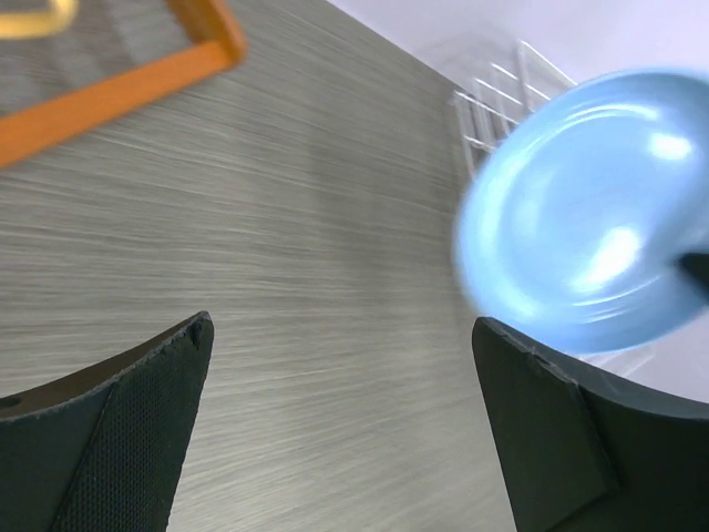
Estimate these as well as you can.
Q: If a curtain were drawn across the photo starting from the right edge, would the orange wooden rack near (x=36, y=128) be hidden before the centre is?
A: no
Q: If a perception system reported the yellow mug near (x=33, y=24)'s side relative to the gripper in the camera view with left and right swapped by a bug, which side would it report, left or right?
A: right
